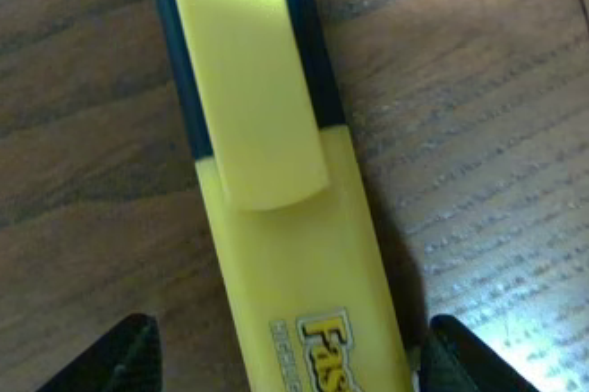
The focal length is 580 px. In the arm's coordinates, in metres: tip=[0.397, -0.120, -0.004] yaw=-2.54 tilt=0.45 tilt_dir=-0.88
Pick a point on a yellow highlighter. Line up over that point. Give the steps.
Yellow highlighter: at (278, 176)
Spot straight below the gripper: (279, 348)
Error right in the picture ≈ 0.000 m
Error up in the picture ≈ 0.029 m
Picture right, in the arm's axes = (cos(yaw), sin(yaw)) = (cos(-2.54), sin(-2.54)) = (-0.824, -0.566)
Picture up, in the arm's axes = (-sin(yaw), cos(yaw)) = (0.566, -0.824)
Move = error right * picture right + error up * picture up = 0.000 * (-0.824, -0.566) + 0.029 * (0.566, -0.824) = (0.016, -0.024) m
Target = tip + move = (0.397, -0.120) + (0.016, -0.024) = (0.413, -0.144) m
Length of the move = sqrt(0.016^2 + (-0.024)^2) = 0.029 m
Lined up already (within 0.02 m)? 0.029 >= 0.02, so no
